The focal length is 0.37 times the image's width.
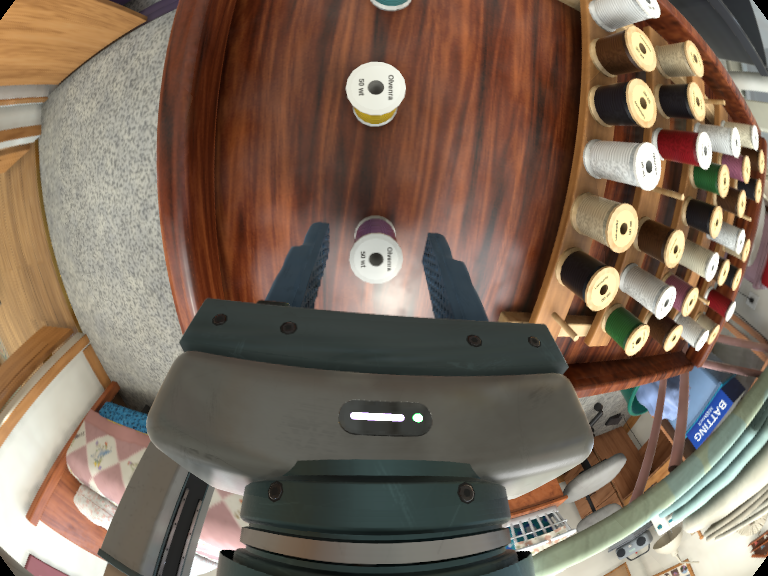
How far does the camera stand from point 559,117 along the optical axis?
0.157 meters

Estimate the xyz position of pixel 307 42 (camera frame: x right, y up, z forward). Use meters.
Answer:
(-0.051, 0.164, 0.133)

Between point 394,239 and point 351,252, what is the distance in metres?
0.025

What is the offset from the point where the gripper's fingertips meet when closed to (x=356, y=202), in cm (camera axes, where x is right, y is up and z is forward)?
(-1.5, 3.2, 2.4)

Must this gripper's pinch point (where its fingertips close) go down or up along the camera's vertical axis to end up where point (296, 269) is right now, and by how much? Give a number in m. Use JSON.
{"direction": "down", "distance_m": 0.019}

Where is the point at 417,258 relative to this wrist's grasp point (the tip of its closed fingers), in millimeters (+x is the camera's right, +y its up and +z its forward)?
(28, -5, 43)

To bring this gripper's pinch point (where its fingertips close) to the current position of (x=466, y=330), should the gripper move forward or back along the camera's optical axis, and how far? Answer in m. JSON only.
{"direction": "back", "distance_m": 0.084}

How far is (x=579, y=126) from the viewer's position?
141 mm

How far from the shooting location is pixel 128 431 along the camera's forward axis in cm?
87.5

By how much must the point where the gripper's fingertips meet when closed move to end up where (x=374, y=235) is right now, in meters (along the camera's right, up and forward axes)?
(-0.001, 0.001, -0.016)

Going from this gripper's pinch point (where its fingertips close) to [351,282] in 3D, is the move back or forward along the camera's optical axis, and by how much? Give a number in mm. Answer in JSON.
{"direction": "forward", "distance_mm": 49}

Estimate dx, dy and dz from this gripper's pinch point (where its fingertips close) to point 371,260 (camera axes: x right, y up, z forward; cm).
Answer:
(-0.3, -1.1, -0.3)

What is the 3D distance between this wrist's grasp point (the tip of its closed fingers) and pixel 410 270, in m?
0.054

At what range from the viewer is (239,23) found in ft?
0.389

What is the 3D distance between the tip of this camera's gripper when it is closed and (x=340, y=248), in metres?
0.046

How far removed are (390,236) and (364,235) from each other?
0.014 m

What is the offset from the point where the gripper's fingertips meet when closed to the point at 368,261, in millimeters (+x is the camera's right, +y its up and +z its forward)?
(-5, -12, -10)

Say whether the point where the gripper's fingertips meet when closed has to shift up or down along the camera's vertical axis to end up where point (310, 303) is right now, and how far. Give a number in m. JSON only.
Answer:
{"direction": "down", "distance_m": 0.033}

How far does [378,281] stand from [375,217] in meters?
0.054

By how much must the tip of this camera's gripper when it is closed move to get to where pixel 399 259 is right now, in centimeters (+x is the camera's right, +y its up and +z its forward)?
(1.2, -1.1, -1.0)
